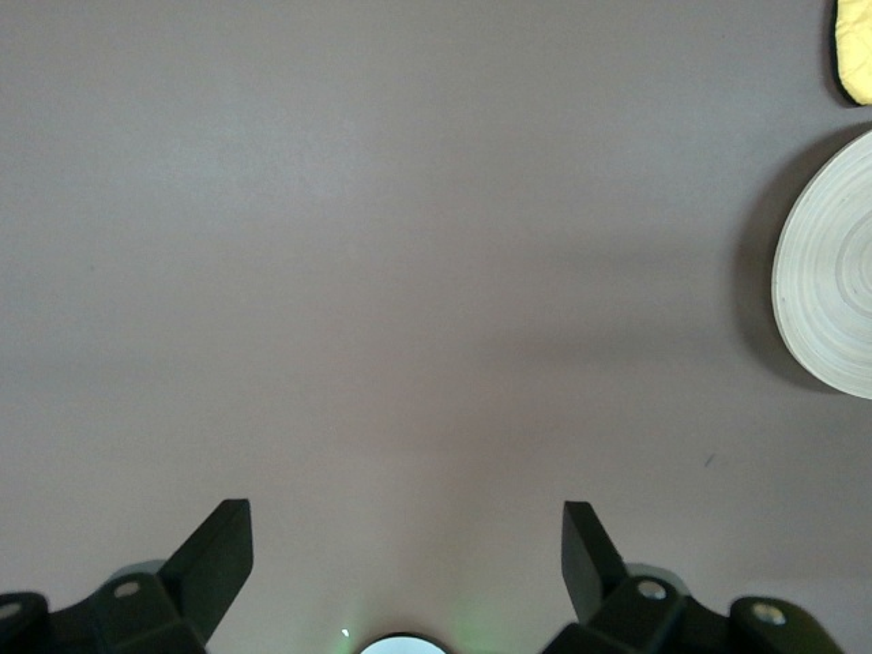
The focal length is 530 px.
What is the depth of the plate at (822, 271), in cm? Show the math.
Real span ≈ 23.2 cm
Edges: (822, 168), (822, 380)
Span in the image = 380 - 168 = 212 px
Depth = focal length * real span / span in the image = 530 * 23.2 / 212 = 58.0 cm
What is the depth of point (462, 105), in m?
0.55
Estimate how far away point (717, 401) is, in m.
0.63
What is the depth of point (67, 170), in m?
0.56
